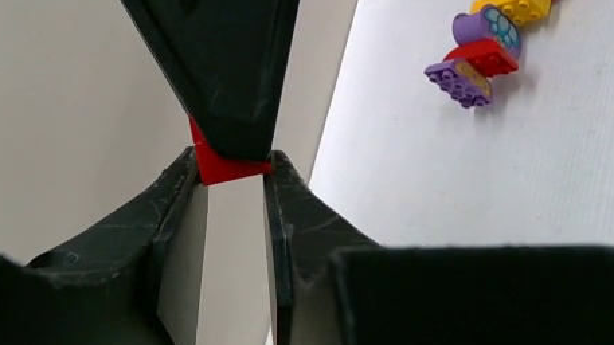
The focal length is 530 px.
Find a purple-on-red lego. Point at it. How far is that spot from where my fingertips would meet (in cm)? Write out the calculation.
Where the fingertips would meet: pixel (233, 160), depth ≈ 14.9 cm
Purple-on-red lego: pixel (457, 78), depth ≈ 48.2 cm
Ahead = object depth - fingertip depth = 48.2 - 14.9 = 33.3 cm
Right of the fingertips ≈ 19.3 cm
Down from the fingertips ≈ -3.8 cm
Total distance = √(ahead² + right² + down²) = √(33.3² + 19.3² + (-3.8)²) = 38.7 cm
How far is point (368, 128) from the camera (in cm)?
65.9
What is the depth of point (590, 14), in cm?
45.2
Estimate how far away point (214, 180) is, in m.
0.119
